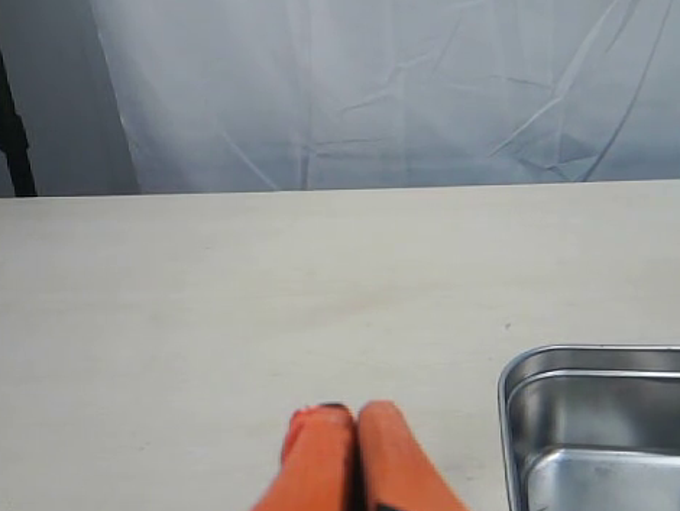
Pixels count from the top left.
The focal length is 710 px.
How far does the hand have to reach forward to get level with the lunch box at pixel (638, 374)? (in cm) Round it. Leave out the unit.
22

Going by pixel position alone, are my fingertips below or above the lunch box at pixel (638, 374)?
below

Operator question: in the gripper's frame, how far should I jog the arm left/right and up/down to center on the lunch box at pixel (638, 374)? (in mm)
right: 145, down: 104

